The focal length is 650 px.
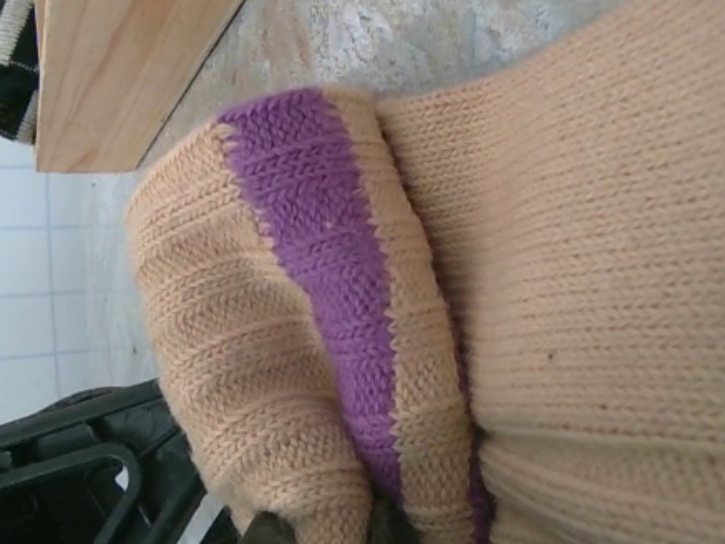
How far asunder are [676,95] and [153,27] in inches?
6.27

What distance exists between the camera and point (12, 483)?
0.314ft

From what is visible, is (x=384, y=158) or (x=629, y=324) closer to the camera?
(x=629, y=324)

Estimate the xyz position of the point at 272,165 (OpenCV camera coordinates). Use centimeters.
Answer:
(-1.3, -1.5, 9.1)

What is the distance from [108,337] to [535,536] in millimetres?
460

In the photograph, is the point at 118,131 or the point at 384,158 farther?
the point at 118,131

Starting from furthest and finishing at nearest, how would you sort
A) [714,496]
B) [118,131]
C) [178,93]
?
[118,131] → [178,93] → [714,496]

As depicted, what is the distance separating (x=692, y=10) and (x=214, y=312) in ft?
0.225

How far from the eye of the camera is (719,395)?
6.3cm

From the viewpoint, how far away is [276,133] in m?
0.091

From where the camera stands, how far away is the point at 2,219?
643 mm

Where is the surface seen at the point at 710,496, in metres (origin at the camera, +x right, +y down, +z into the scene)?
(0.033, 0.021, 0.062)

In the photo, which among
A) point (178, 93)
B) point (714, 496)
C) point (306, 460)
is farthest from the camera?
point (178, 93)

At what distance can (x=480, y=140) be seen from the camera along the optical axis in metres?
0.093

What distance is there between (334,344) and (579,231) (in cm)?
3.6

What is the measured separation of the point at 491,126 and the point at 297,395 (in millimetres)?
46

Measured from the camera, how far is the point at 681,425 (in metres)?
0.065

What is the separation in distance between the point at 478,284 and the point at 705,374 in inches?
1.33

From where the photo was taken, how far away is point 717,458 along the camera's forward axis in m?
0.063

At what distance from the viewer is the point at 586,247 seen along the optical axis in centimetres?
7.5

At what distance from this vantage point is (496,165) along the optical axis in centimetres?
9.1

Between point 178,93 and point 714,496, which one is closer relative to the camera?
point 714,496

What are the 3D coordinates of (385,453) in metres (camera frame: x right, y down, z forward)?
(0.003, 0.025, 0.088)
